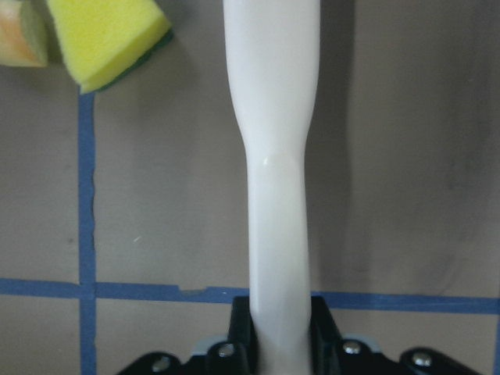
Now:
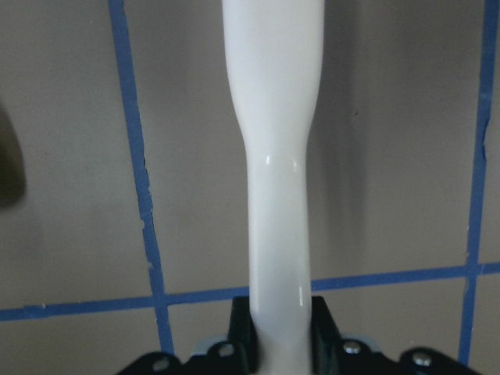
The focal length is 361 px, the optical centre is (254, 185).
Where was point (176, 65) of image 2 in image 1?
out of view
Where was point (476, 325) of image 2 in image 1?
out of view
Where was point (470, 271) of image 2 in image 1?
out of view
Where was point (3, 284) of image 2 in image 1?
out of view
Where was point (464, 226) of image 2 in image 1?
out of view
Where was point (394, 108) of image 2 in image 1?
out of view
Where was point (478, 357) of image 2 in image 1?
out of view
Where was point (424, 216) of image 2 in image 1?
out of view
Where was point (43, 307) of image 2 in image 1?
out of view
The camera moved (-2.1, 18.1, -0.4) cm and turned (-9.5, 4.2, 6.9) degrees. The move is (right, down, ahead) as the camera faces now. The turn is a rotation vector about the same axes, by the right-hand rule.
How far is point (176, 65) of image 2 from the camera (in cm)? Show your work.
Same point in image 1: out of view, so can't triangulate
Depth by eye ≈ 23.8 cm
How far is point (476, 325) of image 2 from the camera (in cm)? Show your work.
Same point in image 1: out of view, so can't triangulate
Depth by eye ≈ 30.1 cm
